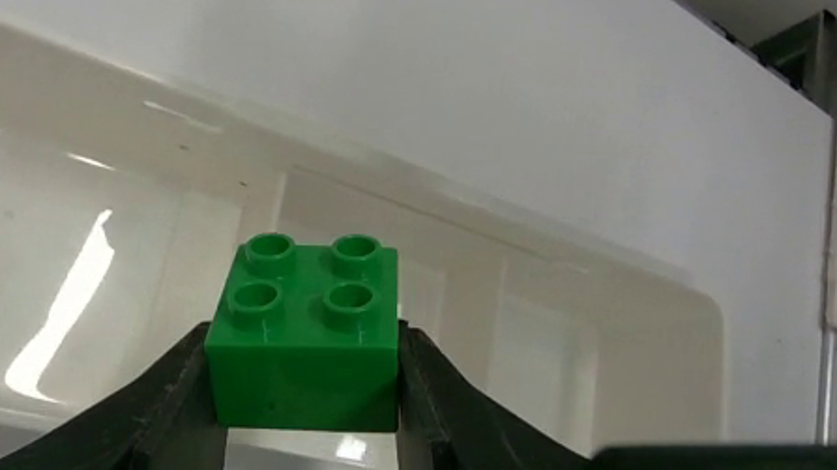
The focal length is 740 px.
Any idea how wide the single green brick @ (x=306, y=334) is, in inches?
about 1.3 inches
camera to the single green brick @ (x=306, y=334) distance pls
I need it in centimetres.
about 12.2 centimetres
